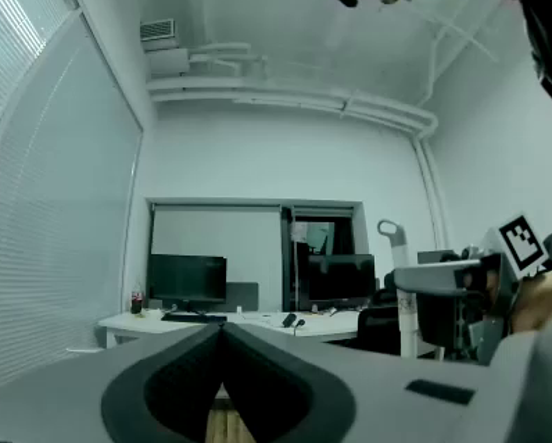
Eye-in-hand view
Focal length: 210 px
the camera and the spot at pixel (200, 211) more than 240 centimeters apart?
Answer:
No
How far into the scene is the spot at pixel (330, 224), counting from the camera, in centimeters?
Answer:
Roughly 233.8 centimeters from the viewpoint.
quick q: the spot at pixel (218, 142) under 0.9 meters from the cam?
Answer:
No
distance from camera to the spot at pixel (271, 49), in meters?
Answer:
Around 2.009 meters.
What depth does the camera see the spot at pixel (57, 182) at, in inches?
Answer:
It's about 24.0 inches away.
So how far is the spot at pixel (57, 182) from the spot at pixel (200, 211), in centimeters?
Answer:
Estimated: 133.2 centimeters.
